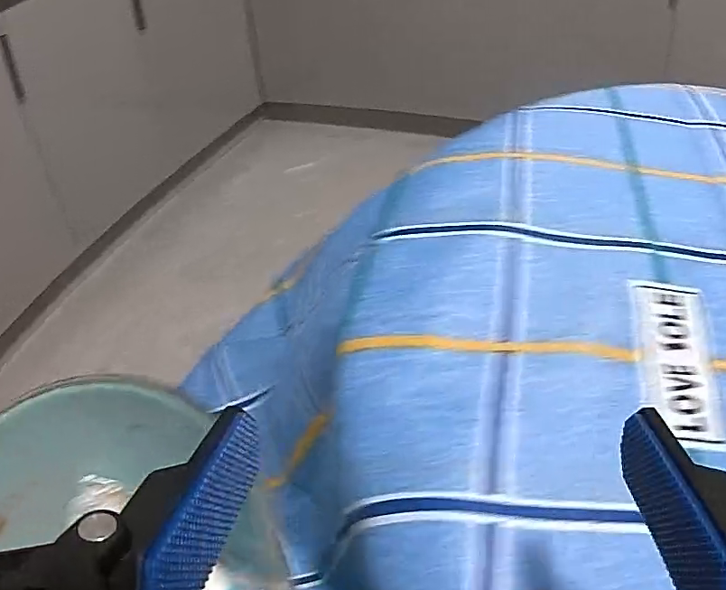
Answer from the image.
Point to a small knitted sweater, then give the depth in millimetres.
Small knitted sweater not visible
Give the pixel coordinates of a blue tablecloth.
x=528, y=309
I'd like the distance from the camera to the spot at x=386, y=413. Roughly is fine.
217 mm
